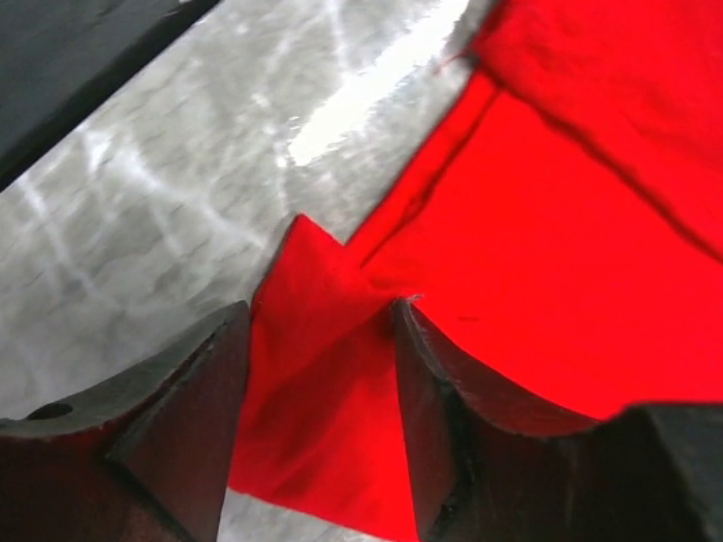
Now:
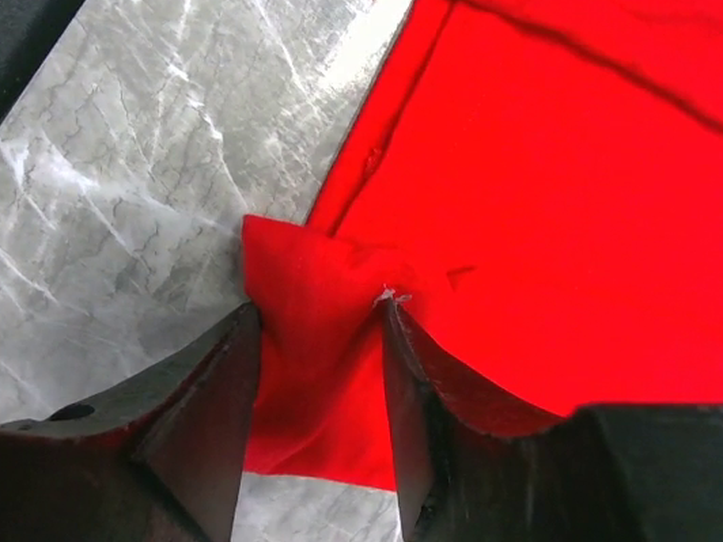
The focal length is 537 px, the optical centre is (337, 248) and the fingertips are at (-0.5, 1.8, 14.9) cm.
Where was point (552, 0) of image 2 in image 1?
[579, 103]
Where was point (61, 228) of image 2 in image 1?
[118, 222]
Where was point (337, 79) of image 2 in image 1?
[393, 134]
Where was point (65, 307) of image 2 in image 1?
[100, 300]
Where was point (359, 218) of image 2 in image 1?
[389, 256]
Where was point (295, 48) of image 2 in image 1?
[363, 101]
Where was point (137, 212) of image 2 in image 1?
[193, 219]
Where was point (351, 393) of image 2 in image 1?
[347, 421]
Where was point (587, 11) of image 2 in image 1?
[605, 117]
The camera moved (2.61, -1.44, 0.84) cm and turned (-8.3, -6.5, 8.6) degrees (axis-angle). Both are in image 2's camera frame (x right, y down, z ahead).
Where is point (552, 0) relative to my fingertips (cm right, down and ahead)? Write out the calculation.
Same point in image 1: (579, 103)
Lens distortion: small
Corrected for the turn = (579, 103) rotated by (8.3, 6.5, -8.6) degrees = (639, -41)
Disparity in x = 639 - 552 = 87 px
Pixels from centre = 639 - 337 = 302 px
Depth = (focal length · move right - pixels from centre · move ahead) / disparity = (537 · 2.61 - 302 · 0.84) / 87 = (1401.57 - 253.68) / 87 = 1147.89 / 87 = 13.2 cm
Right of the camera = (x - centre x) · depth / focal length = (552 - 337) · 13.2 / 537 = 5.3 cm
Down from the camera = (y - centre y) · depth / focal length = (0 - 248) · 13.2 / 537 = -6.1 cm
From the fingertips = (right, down, depth) - fingertips = (5.3, -6.1, 13.2) - (-0.5, 1.8, 14.9) = (5.8, -7.9, -1.7) cm
If I closed now, would that point be between the fingertips? no
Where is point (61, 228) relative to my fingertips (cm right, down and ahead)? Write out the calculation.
Same point in image 1: (118, 222)
Lens distortion: small
Corrected for the turn = (118, 222) rotated by (8.3, 6.5, -8.6) degrees = (177, 174)
Disparity in x = 177 - 61 = 116 px
Pixels from centre = 177 - 337 = -160 px
Depth = (focal length · move right - pixels from centre · move ahead) / disparity = (537 · 2.61 - (-160) · 0.84) / 116 = (1401.57 - (-134.4)) / 116 = 1535.97 / 116 = 13.2 cm
Right of the camera = (x - centre x) · depth / focal length = (61 - 337) · 13.2 / 537 = -6.8 cm
Down from the camera = (y - centre y) · depth / focal length = (228 - 248) · 13.2 / 537 = -0.5 cm
From the fingertips = (right, down, depth) - fingertips = (-6.8, -0.5, 13.2) - (-0.5, 1.8, 14.9) = (-6.3, -2.3, -1.7) cm
If I closed now, would that point be between the fingertips? no
